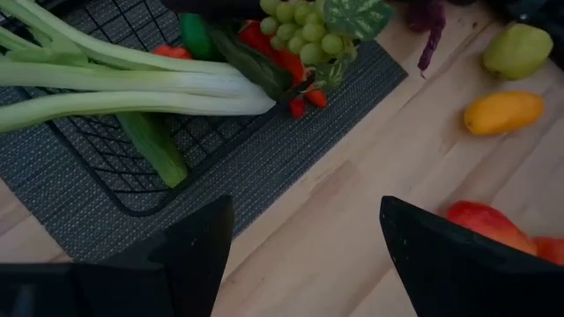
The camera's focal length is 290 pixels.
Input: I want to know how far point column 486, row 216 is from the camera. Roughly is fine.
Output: 35 centimetres.
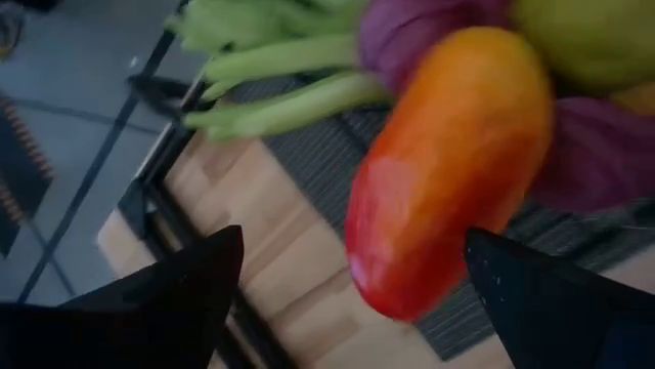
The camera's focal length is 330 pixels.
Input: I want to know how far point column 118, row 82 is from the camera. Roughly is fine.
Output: 165 centimetres.
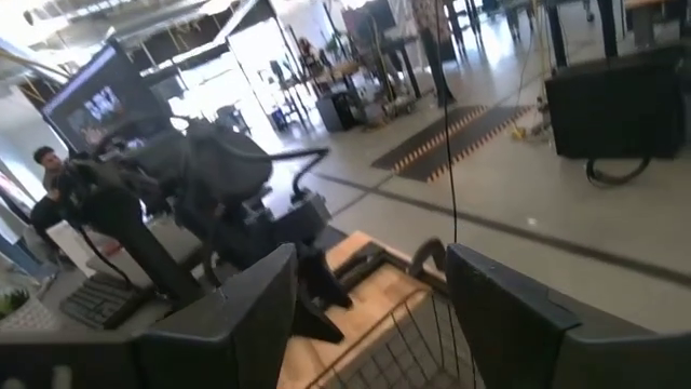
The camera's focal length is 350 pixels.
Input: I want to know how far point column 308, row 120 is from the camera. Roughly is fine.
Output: 550 centimetres.
